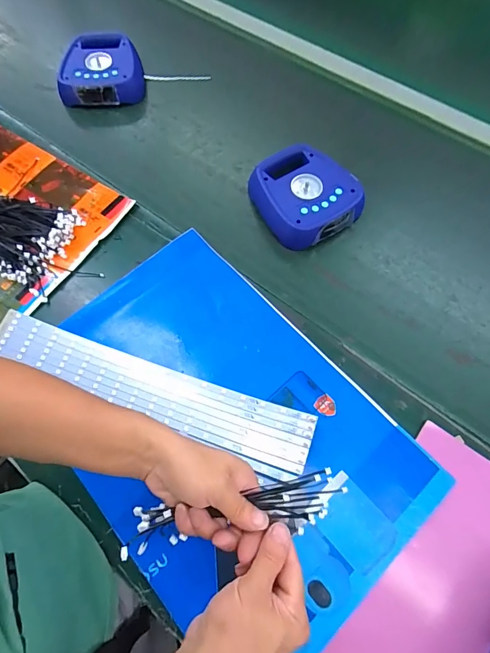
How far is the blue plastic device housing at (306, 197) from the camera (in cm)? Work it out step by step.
Endpoints: (267, 228), (353, 174)
True span ≈ 16.8 cm
Apparent span = √((353 − 267)² + (228 − 174)²) = 102 px
Focal length ≈ 370 px
Distance = focal length × true span ÷ apparent span = 370 × 16.8 ÷ 102 = 60.9 cm
